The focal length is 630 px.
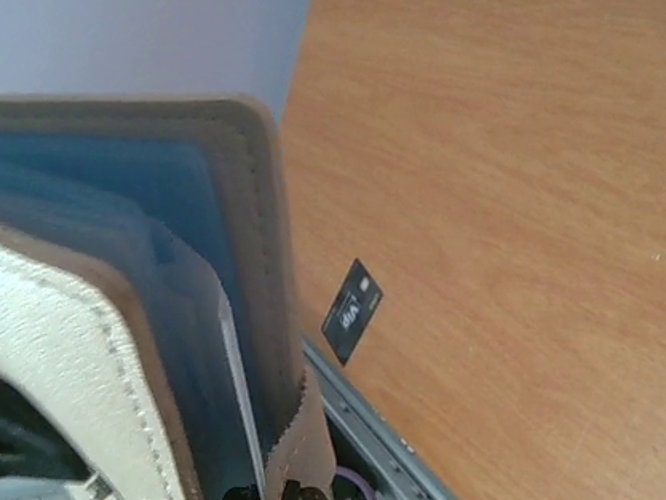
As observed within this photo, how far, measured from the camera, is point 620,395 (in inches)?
13.53

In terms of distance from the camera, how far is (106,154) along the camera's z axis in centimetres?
8.5

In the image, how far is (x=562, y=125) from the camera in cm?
39.3

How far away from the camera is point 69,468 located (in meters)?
0.12

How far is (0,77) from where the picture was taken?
0.62 m

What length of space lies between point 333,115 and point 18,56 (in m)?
0.33

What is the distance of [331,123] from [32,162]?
0.54 meters

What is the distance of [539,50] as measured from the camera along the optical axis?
41.4 centimetres

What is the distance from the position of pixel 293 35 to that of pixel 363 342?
1.301 ft

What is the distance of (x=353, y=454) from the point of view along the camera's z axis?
20.91 inches

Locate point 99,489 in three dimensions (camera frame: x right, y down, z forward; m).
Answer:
(-0.049, 0.051, 0.125)

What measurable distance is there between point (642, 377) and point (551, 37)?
0.689 feet

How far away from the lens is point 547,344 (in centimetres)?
38.5

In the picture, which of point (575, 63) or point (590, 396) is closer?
point (590, 396)

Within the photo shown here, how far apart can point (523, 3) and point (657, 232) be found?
0.18 meters

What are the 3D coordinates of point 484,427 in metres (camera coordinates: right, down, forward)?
(0.099, 0.117, 0.418)

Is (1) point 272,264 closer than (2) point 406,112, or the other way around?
(1) point 272,264

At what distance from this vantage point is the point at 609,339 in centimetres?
35.3

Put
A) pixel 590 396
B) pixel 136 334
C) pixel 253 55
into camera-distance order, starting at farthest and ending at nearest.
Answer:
pixel 253 55 > pixel 590 396 > pixel 136 334

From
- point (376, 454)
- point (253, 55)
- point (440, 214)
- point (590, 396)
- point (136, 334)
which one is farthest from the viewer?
point (253, 55)

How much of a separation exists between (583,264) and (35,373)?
330mm

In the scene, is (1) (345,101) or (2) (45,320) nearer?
(2) (45,320)

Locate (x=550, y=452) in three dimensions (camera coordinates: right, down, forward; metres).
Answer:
(0.127, 0.120, 0.374)
